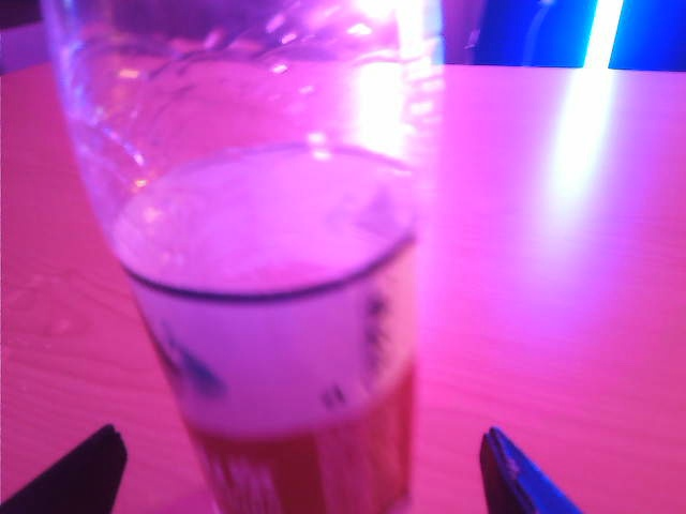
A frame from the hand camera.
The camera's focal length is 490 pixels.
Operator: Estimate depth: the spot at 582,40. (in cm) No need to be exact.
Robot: It's roughly 95cm from the lens.
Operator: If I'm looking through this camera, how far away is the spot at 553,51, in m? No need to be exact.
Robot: That's 1.00m.
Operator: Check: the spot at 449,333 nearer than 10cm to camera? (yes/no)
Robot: No
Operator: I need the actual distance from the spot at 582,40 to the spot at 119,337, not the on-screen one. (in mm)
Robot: Around 1013mm.
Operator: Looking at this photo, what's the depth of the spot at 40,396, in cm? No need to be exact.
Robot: 23cm.
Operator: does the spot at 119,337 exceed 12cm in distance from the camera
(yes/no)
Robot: Yes
